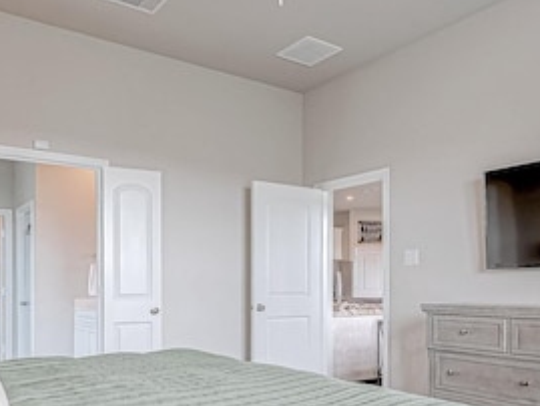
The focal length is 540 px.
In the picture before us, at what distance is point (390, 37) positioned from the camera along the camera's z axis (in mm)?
4490

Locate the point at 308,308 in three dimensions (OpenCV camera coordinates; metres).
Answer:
(0.35, 1.02, 5.05)

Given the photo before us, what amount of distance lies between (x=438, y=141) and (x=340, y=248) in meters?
4.55

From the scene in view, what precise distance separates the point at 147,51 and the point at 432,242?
2.81m

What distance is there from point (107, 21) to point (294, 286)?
269cm

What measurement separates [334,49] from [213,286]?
2237 millimetres

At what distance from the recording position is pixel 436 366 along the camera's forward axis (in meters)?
3.45

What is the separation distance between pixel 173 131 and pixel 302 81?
1378mm

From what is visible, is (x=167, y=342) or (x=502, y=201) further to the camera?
(x=167, y=342)

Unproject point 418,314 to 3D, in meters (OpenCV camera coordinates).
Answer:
(1.15, 0.89, 4.21)

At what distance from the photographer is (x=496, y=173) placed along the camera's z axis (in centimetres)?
377

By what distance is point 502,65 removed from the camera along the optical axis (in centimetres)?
397

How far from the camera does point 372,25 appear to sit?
4.29 meters

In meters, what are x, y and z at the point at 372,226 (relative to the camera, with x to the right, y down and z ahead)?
(1.58, 0.42, 8.62)

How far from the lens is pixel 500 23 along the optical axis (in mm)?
4017

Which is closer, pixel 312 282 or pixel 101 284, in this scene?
pixel 101 284

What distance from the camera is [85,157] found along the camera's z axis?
423 cm

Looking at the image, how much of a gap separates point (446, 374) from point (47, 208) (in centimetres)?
436

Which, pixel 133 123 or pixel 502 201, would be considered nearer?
pixel 502 201

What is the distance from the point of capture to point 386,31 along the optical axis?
4.39 metres

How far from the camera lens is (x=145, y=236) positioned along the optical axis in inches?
172
